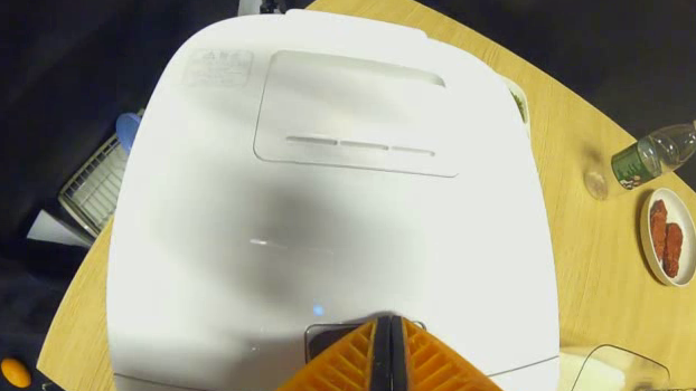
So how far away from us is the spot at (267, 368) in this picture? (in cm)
about 13.0 centimetres

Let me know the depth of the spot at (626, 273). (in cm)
about 41.1 centimetres

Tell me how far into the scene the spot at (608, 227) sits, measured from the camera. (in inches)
about 17.2 inches

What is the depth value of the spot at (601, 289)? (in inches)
about 15.5 inches

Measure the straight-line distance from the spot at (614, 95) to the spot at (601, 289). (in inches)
about 17.9 inches

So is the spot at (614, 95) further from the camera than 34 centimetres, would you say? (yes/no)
yes

